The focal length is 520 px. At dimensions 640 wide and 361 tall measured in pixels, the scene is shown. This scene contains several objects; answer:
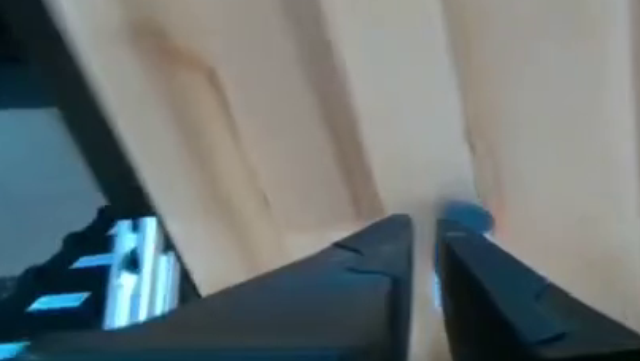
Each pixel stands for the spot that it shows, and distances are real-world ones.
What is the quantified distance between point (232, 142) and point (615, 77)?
131mm

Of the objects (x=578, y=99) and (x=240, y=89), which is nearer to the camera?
(x=578, y=99)

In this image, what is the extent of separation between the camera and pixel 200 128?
19.5cm

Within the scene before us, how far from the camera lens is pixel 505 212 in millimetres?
177

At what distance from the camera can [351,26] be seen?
16.0cm

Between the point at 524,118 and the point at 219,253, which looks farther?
the point at 219,253

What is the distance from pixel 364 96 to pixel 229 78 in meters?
0.048

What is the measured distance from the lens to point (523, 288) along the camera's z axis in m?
0.070

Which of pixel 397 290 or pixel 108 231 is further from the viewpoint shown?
pixel 108 231

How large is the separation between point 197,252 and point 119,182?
0.139ft

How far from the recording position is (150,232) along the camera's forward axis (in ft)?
0.742

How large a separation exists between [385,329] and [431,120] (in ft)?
0.376

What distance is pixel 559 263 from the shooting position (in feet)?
0.596

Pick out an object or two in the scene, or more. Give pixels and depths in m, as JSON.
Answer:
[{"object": "pale wooden worktop", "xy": [561, 69], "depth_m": 0.148}, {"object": "dark frame rail", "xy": [65, 73], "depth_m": 0.199}]

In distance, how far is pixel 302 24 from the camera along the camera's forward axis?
16.4 centimetres

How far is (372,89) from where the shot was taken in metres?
0.169

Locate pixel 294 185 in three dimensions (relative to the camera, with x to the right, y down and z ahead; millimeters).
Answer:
(-9, 2, 196)

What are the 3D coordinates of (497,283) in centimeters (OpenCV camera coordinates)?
(2.6, 1.5, 7.3)
